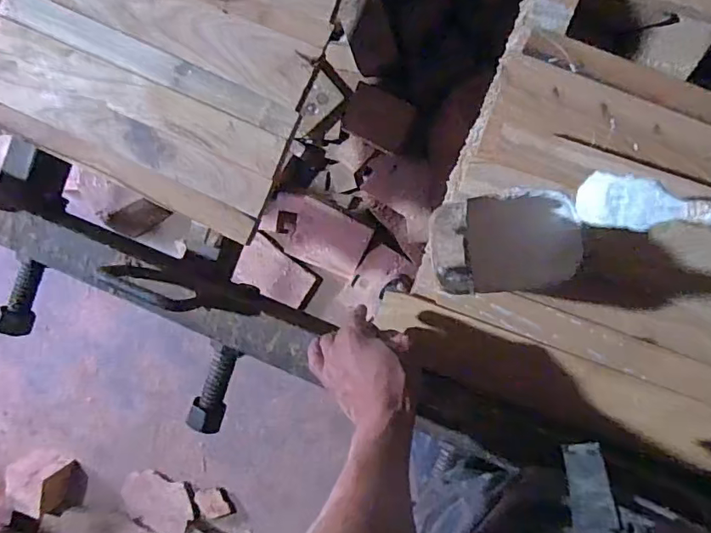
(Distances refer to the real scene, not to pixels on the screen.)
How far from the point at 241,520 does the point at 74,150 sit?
116.9cm

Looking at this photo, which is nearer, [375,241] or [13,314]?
[13,314]

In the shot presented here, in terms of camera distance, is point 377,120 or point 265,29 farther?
point 377,120

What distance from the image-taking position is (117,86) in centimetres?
67.3

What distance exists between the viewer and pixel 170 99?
26.17 inches

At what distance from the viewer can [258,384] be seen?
4.595ft

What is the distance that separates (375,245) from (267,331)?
2.411 feet

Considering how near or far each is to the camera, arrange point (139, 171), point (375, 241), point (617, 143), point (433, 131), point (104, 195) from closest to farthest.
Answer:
point (617, 143) < point (139, 171) < point (433, 131) < point (375, 241) < point (104, 195)

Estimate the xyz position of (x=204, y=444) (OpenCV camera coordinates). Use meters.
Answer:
(-0.436, 0.508, 1.473)

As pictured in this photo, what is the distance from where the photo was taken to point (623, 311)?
58.3 cm

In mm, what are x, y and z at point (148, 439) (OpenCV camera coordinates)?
(-627, 518, 1544)

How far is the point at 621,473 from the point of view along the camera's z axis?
548 millimetres

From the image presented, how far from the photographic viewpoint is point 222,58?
64.7 centimetres

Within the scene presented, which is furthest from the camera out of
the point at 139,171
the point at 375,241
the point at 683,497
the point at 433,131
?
the point at 375,241

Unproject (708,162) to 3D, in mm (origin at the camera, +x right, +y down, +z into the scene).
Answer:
(393, -117, 563)

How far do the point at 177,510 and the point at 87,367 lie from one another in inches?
19.71

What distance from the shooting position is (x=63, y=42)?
69.1 cm

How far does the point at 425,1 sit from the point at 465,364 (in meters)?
0.819

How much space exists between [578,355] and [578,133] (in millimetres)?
259

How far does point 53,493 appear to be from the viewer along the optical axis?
60.90 inches

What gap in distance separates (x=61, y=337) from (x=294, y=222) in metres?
0.843

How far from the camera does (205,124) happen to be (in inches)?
25.76
